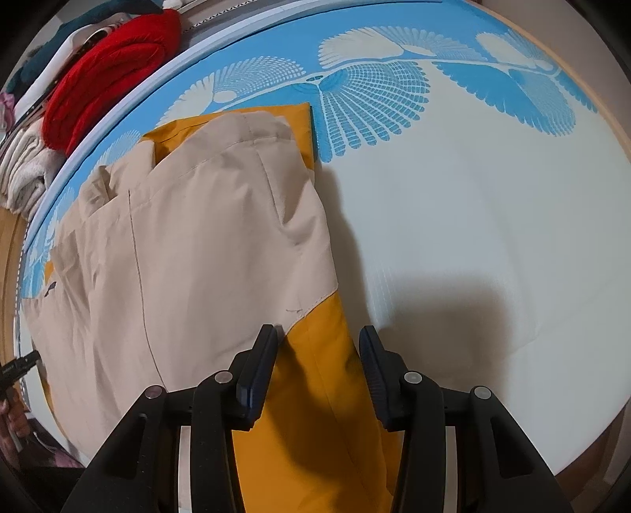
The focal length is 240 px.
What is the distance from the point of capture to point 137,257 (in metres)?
0.151

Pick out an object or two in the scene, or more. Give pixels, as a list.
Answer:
- red garment [106,75]

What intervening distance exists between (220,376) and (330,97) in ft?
0.908

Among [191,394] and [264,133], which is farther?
[264,133]

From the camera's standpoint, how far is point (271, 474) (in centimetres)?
11.6

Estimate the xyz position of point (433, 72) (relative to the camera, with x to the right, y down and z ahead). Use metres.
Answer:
(0.150, -0.253, 0.213)

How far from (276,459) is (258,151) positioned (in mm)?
203

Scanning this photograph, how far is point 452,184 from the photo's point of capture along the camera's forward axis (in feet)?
0.566

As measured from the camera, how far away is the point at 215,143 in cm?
15.2

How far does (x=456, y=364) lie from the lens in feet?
0.458

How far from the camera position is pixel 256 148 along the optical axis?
0.153m

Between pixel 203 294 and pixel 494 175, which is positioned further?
pixel 494 175

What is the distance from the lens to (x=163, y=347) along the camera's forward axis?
0.136 meters

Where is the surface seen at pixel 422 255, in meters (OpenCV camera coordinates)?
(0.075, -0.008, 0.164)

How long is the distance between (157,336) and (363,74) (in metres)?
0.342

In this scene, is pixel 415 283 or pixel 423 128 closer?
pixel 415 283

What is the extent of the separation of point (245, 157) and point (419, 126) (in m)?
0.165

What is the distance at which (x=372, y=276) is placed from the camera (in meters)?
0.168
